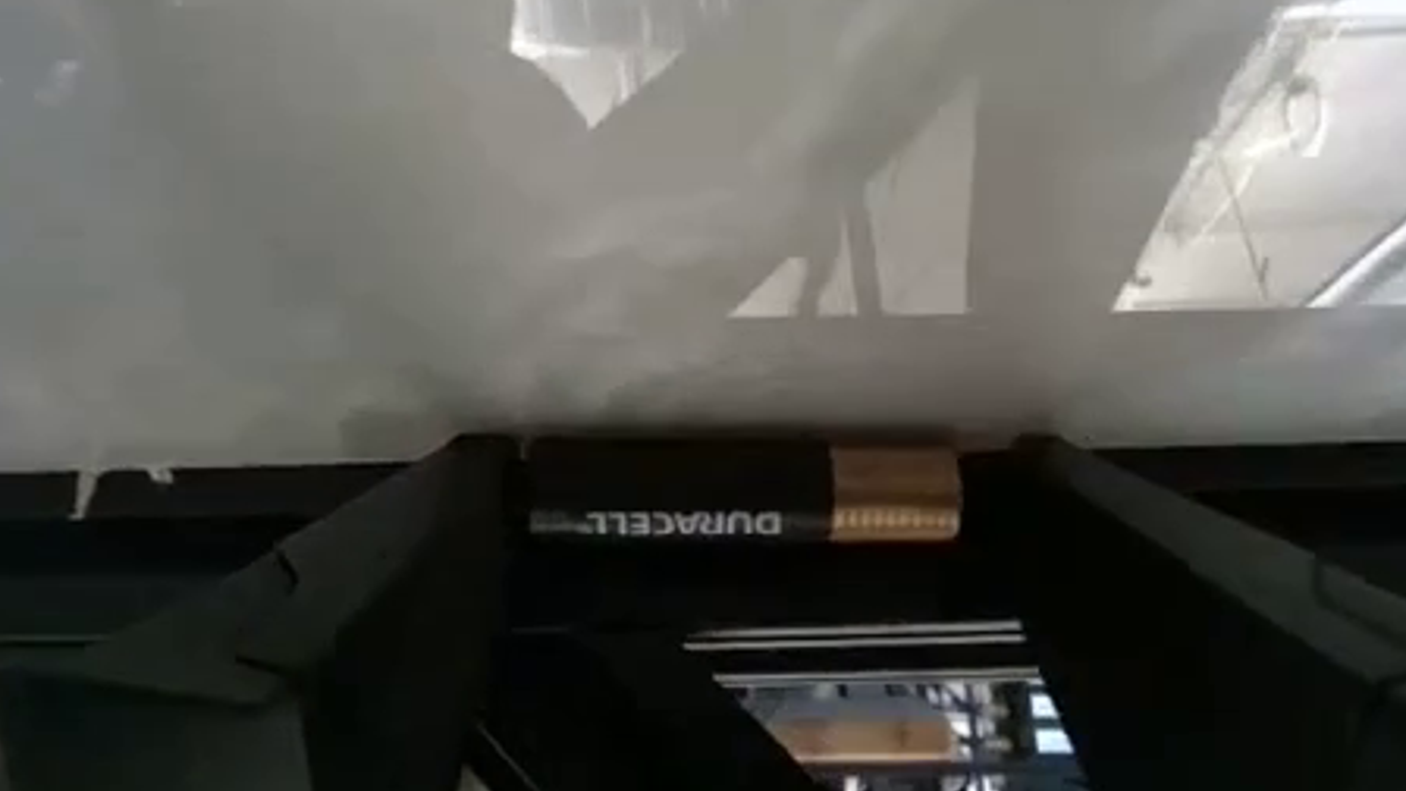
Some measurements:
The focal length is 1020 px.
the black-and-copper branded battery end-to-end length (centimeters): 4.3
range to the black-and-copper branded battery (centimeters): 10.1
